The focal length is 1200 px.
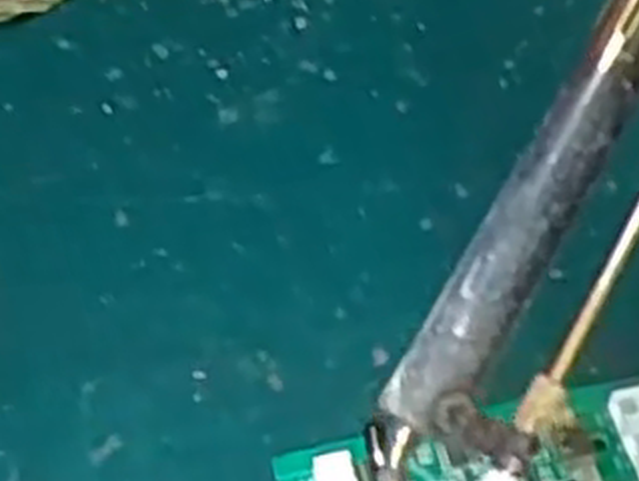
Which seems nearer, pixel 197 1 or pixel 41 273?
pixel 41 273

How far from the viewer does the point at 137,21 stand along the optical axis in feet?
1.091

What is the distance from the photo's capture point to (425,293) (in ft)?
0.911

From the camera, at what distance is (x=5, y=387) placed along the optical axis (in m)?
0.263

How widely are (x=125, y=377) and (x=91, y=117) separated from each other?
7.9 centimetres

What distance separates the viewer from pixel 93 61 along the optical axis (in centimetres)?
32.1

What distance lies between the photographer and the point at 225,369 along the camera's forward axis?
0.870 ft

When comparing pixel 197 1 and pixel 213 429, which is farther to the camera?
pixel 197 1

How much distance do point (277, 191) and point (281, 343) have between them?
0.142 feet

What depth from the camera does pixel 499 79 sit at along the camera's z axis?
1.042ft

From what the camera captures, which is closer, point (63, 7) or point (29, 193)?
point (29, 193)

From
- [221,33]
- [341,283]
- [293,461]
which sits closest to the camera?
[293,461]

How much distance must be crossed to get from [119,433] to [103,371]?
15mm

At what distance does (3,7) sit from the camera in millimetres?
325

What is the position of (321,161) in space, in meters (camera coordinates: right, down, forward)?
(0.001, -0.020, 0.302)

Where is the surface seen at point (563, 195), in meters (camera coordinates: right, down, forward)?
(0.039, -0.007, 0.189)

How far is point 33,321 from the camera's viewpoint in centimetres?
27.3

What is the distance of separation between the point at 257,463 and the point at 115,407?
0.033 metres

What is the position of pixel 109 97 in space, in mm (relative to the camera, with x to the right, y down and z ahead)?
(-55, -38, 314)

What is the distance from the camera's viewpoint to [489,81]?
1.041 feet

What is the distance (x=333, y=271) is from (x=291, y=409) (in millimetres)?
38

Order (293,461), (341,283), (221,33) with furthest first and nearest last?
(221,33), (341,283), (293,461)
